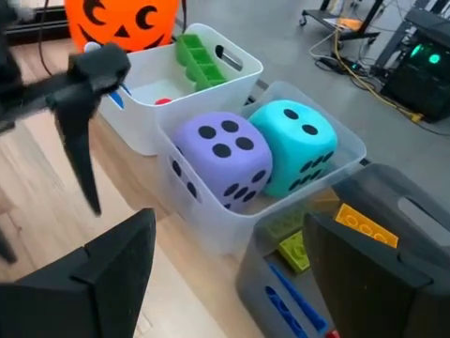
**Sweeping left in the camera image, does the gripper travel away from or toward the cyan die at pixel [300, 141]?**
Away from

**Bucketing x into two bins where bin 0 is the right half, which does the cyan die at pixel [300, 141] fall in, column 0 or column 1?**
Column 0

